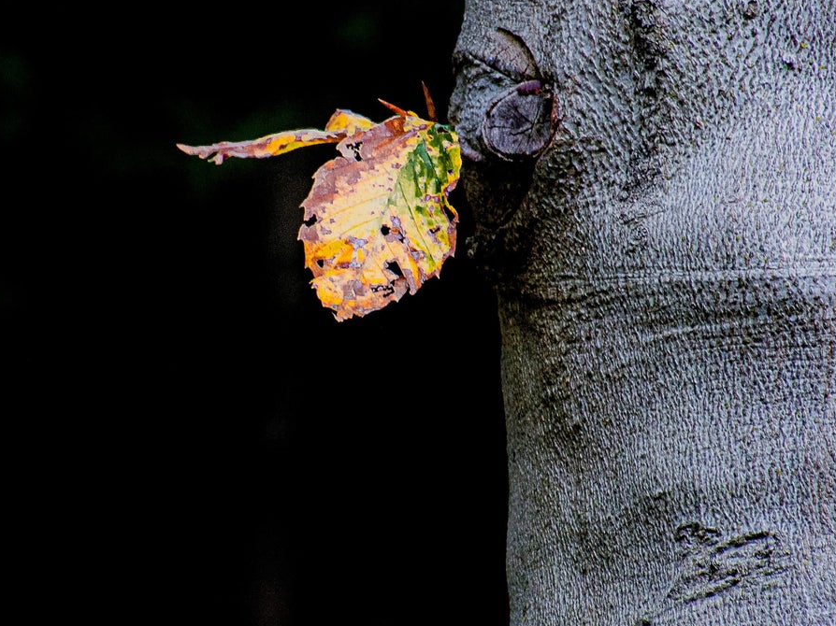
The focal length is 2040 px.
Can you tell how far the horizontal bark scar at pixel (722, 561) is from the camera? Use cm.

That's 64.0 cm.

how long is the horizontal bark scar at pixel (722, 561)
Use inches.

I'd say 1.3 in.

